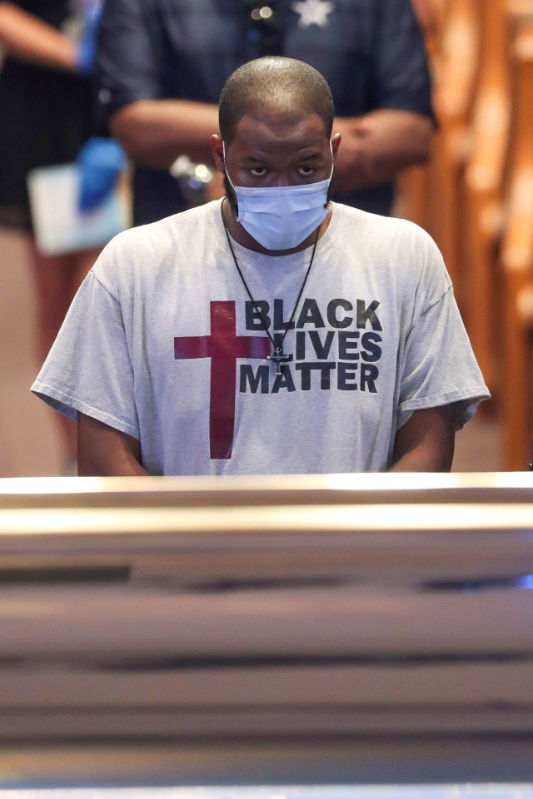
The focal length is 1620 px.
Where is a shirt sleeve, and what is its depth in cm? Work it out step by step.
Location: (91, 363)
Edges: (96, 418), (101, 256)
Size in pixels = √((101 − 96)² + (418 − 256)²) = 162 px
Physical size ≈ 21.1 cm
Depth = focal length × physical size / size in pixels = 1620 × 21.1 / 162 = 211.0 cm
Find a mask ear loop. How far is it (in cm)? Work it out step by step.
Location: (230, 180)
Edges: (222, 140), (237, 221)
Size in pixels = √((237 − 222)² + (221 − 140)²) = 82 px
Physical size ≈ 10.9 cm
Depth = focal length × physical size / size in pixels = 1620 × 10.9 / 82 = 215.3 cm
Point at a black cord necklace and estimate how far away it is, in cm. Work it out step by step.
Location: (278, 347)
Edges: (225, 197), (280, 374)
Size in pixels = √((280 − 225)² + (374 − 197)²) = 185 px
Physical size ≈ 23.7 cm
Depth = focal length × physical size / size in pixels = 1620 × 23.7 / 185 = 207.5 cm
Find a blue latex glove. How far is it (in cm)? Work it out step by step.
Location: (98, 171)
Edges: (87, 210), (108, 139)
Size in pixels = √((108 − 87)² + (210 − 139)²) = 74 px
Physical size ≈ 16.4 cm
Depth = focal length × physical size / size in pixels = 1620 × 16.4 / 74 = 359.0 cm
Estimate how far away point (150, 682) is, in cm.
124.7
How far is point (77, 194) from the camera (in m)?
3.613
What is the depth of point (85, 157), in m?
3.572
